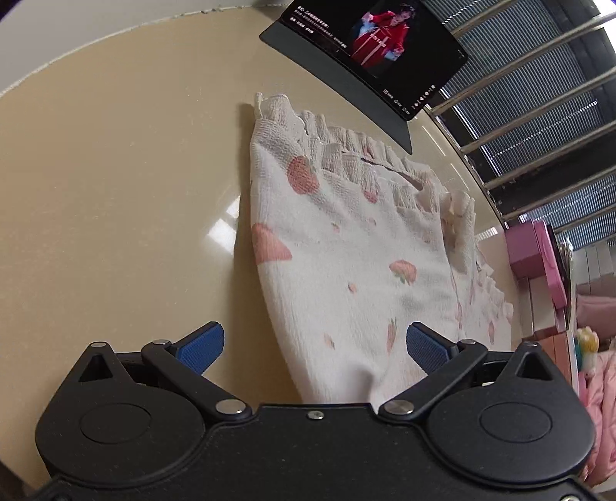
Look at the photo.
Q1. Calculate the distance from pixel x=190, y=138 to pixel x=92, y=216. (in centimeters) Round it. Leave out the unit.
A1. 9

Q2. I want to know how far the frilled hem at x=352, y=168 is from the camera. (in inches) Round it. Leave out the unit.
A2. 11

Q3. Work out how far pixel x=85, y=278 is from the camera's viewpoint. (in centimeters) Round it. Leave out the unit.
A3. 10

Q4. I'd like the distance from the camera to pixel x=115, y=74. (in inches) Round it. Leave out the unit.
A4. 5

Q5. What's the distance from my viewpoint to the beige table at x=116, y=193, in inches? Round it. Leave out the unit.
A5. 5

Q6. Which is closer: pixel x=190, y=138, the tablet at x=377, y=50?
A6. pixel x=190, y=138

